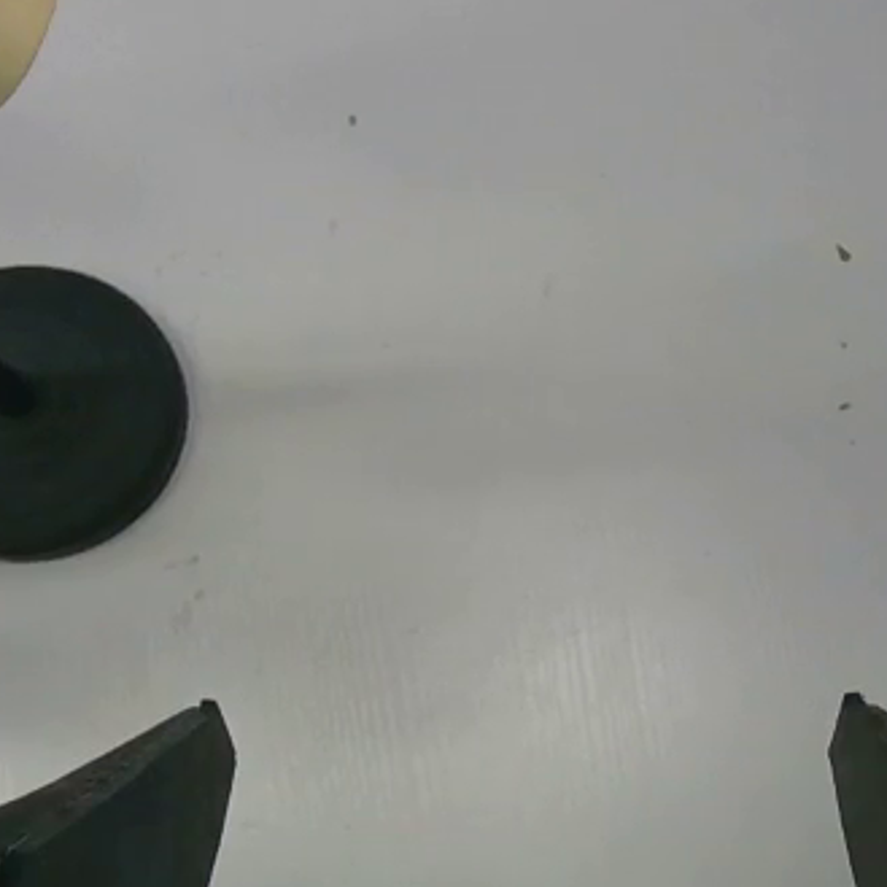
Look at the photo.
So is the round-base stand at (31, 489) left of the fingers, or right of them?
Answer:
left
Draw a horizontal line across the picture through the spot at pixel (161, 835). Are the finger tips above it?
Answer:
yes
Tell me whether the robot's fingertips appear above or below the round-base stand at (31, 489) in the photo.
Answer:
below
